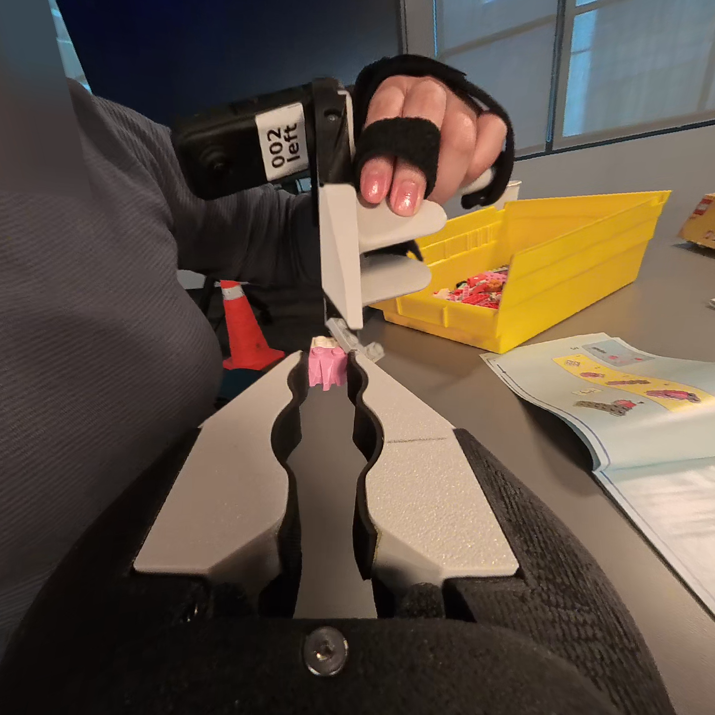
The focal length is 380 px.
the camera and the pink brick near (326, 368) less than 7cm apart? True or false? False
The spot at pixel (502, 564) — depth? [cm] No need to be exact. Approximately 6cm.
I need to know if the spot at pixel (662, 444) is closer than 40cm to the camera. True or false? True
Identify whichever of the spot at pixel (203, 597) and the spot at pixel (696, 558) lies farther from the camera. I'd go with the spot at pixel (696, 558).
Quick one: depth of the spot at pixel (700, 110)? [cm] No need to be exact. Roughly 247cm from the viewpoint.
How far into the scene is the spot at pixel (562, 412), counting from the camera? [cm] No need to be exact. Around 27cm.
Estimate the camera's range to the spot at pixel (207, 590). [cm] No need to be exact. About 6cm from the camera.
